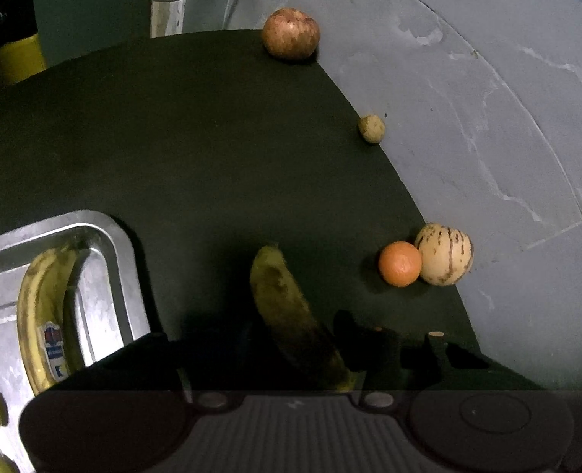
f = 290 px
distance camera to the metal tray at (112, 247)	15 cm
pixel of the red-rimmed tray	red-rimmed tray not found
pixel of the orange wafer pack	orange wafer pack not found
Euclidean distance the point at (447, 386) to the point at (419, 193)	23 cm
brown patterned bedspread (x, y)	no brown patterned bedspread in view
small tan fruit position in the image	(372, 128)
spatial distance the point at (373, 102) to the orange at (399, 263)	17 cm
